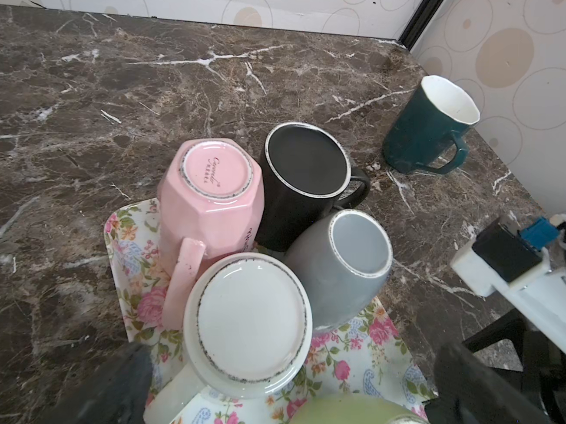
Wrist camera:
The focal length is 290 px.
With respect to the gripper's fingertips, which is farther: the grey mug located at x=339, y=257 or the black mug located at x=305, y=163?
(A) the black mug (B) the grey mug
A
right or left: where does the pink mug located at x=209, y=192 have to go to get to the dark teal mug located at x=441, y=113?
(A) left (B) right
B
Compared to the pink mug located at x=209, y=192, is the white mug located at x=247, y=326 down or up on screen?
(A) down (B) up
A
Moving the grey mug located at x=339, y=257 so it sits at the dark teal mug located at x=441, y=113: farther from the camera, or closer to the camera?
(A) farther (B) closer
A
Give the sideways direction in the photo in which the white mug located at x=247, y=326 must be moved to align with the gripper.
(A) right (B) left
A
